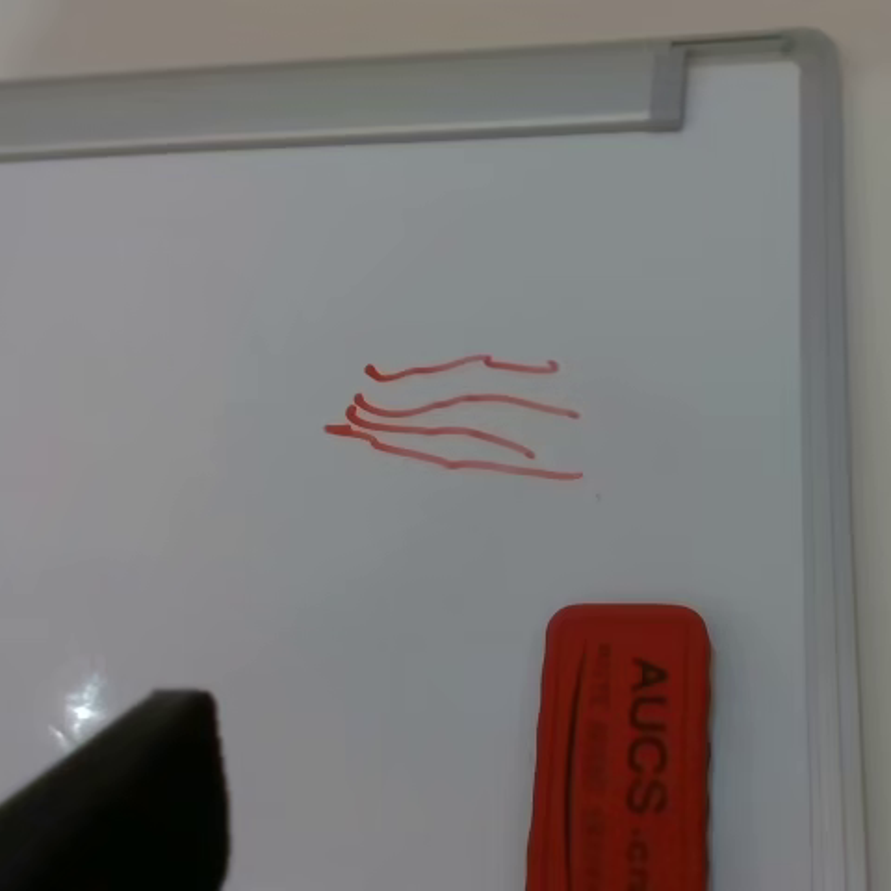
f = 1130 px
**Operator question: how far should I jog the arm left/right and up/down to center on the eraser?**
0.016 meters to the right, 0.164 meters down.

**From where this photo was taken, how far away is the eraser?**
Approx. 0.381 meters.

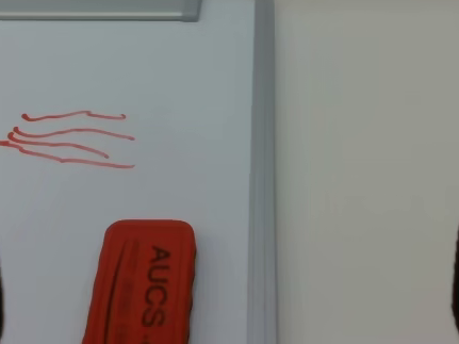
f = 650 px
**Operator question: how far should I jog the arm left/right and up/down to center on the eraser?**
0.036 meters to the left, 0.182 meters down.

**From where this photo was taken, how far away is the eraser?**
Approx. 0.385 meters.

